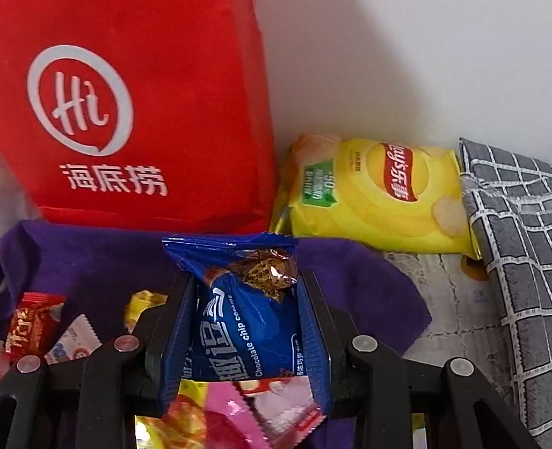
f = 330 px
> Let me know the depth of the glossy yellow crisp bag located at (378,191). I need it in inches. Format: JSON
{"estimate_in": 10.4}
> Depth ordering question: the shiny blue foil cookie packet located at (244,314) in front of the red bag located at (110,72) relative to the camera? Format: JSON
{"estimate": true}
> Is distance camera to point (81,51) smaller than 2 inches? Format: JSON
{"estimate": false}
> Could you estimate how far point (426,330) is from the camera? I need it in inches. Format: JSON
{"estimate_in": 9.0}
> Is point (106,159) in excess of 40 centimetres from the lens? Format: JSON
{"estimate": false}
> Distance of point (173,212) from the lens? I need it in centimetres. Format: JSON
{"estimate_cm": 24.0}
